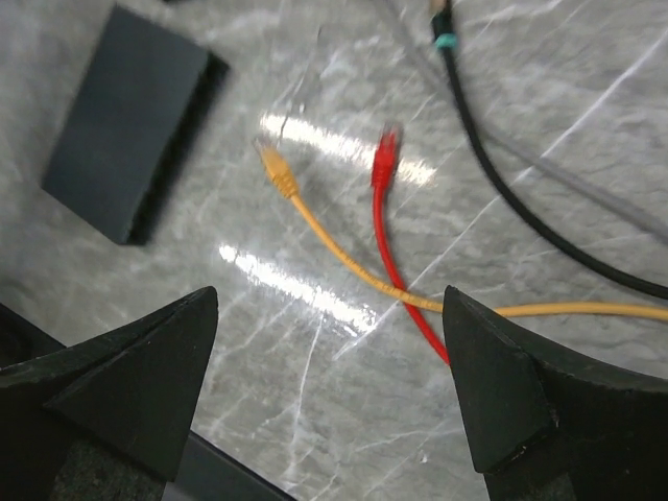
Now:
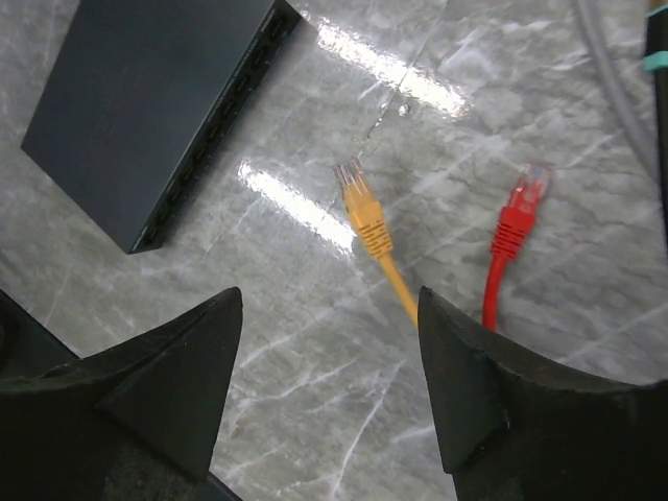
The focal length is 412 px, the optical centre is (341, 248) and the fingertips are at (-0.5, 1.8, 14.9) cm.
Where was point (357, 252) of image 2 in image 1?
[285, 213]
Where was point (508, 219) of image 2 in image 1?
[378, 160]
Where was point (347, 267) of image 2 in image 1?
[280, 225]
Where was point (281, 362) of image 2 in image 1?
[242, 315]
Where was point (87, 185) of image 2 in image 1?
[87, 201]
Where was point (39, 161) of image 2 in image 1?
[53, 194]
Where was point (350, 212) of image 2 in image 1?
[266, 169]
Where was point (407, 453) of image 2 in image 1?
[347, 366]
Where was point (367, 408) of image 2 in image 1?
[311, 335]
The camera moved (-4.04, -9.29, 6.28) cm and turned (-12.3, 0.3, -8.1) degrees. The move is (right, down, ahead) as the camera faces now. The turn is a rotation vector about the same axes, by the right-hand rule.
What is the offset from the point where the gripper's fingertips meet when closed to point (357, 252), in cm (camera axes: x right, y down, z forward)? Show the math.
In image 1: (285, 213)
Lens distortion: small
Corrected for the turn = (285, 213) rotated by (12.3, -0.3, 8.1) degrees = (292, 113)
Shift in y = 113 − 252 = -139 px
Pixels from centre = 113 − 248 = -135 px
Depth = (focal length × move down − pixels from centre × move ahead) / shift = (412 × (-9.29) − (-135) × 6.28) / (-139) = (-3827.48 − (-847.8)) / (-139) = -2979.68 / (-139) = 21.4 cm
Right of the camera = (x − centre x) × depth / focal length = (357 − 341) × 21.4 / 412 = 0.8 cm
Down from the camera = (y − centre y) × depth / focal length = (252 − 248) × 21.4 / 412 = 0.2 cm
From the fingertips = (right, down, depth) − fingertips = (0.8, 0.2, 21.4) − (-0.5, 1.8, 14.9) = (1.3, -1.6, 6.5) cm
Would the fingertips close on that exact spot? no
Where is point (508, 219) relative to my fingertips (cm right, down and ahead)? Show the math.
In image 1: (378, 160)
Lens distortion: small
Corrected for the turn = (378, 160) rotated by (12.3, -0.3, 8.1) degrees = (398, 69)
Shift in y = 69 − 219 = -150 px
Pixels from centre = 69 − 248 = -179 px
Depth = (focal length × move down − pixels from centre × move ahead) / shift = (412 × (-9.29) − (-179) × 6.28) / (-150) = (-3827.48 − (-1124.12)) / (-150) = -2703.36 / (-150) = 18.0 cm
Right of the camera = (x − centre x) × depth / focal length = (508 − 341) × 18.0 / 412 = 7.3 cm
Down from the camera = (y − centre y) × depth / focal length = (219 − 248) × 18.0 / 412 = -1.3 cm
From the fingertips = (right, down, depth) − fingertips = (7.3, -1.3, 18.0) − (-0.5, 1.8, 14.9) = (7.8, -3.1, 3.1) cm
Would the fingertips close on that exact spot? no
